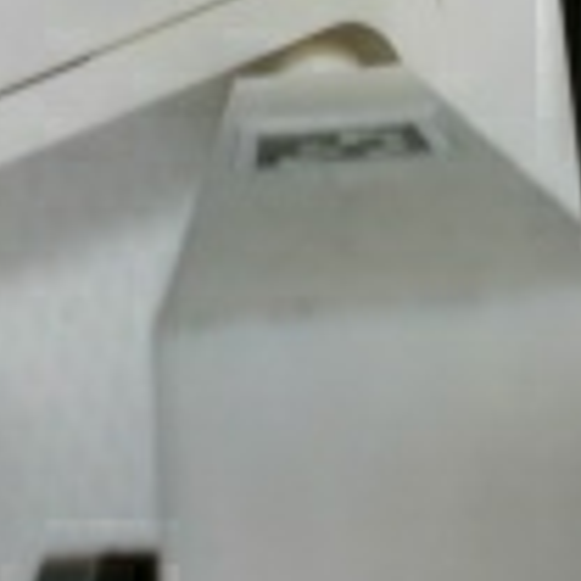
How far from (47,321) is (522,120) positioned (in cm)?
10.0

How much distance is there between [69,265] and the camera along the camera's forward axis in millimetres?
186

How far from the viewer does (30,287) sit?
0.187 meters

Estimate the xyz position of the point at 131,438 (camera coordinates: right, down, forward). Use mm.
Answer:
(-34, 17, 191)

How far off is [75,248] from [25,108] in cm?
3.3

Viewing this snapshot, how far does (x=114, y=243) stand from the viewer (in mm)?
185

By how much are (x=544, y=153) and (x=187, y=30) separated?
2.54 inches

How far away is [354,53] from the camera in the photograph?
6.20 inches

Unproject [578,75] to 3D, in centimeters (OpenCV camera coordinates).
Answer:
(6.0, -2.5, 18.1)

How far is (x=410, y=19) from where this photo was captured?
15.1 centimetres

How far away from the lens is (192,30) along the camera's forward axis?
0.503 feet

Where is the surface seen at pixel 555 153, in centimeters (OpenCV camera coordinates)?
(4.7, -1.4, 15.5)

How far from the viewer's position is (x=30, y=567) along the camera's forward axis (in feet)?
0.641

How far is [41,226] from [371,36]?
0.074 m

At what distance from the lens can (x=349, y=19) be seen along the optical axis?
0.153 m

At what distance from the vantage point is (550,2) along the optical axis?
0.496 feet
